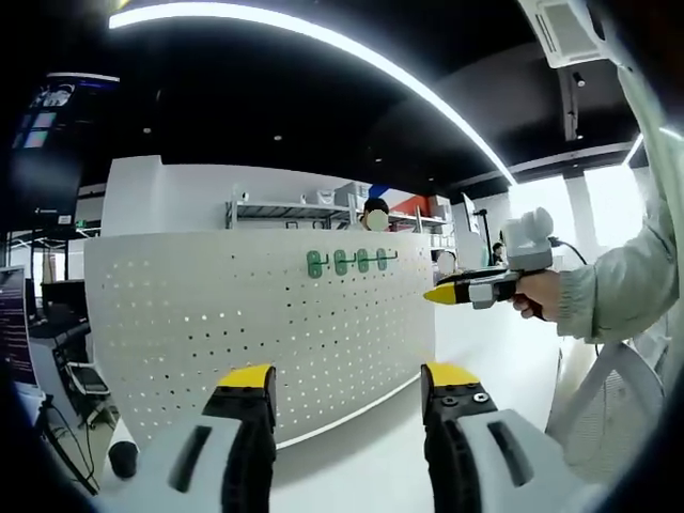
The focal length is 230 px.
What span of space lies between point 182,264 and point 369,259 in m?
0.323

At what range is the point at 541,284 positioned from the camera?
0.198 meters

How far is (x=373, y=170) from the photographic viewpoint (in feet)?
11.821

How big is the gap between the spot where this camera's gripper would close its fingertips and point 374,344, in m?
0.330

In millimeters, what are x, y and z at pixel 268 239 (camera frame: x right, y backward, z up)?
(-114, -317, 31)

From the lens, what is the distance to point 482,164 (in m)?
3.671

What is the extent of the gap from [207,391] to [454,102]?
10.569ft

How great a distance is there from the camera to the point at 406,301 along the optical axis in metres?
0.497

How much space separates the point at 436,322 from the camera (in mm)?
996

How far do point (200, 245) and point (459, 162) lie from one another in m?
4.496

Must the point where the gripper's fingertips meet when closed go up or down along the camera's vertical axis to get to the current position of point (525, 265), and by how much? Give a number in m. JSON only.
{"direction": "up", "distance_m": 0.045}

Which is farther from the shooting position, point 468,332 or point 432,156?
point 432,156

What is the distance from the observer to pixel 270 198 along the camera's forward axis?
2.834 meters

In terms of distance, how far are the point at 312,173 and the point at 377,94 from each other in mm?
1651

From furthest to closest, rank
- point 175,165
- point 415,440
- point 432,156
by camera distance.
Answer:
1. point 432,156
2. point 175,165
3. point 415,440

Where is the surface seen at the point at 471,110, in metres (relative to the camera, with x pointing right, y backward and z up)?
(1.667, -2.176, 2.010)

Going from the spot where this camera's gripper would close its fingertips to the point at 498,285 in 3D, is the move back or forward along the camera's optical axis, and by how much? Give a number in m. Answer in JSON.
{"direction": "forward", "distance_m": 0.106}

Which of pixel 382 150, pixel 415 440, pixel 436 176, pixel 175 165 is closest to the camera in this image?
pixel 415 440

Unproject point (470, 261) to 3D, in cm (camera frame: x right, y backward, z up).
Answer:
(282.7, -462.6, 0.2)

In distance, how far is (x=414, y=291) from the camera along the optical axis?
517 mm

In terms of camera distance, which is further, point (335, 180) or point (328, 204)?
point (335, 180)

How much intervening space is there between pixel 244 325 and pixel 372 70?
7.733ft

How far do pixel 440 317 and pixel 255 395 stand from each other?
113.7cm

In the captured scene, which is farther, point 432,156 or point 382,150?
point 432,156

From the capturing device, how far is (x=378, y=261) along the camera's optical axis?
44.9 centimetres

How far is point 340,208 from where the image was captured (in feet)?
9.648

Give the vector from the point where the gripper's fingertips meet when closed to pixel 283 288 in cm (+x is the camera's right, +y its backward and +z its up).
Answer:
(-9.1, -20.2, 1.1)
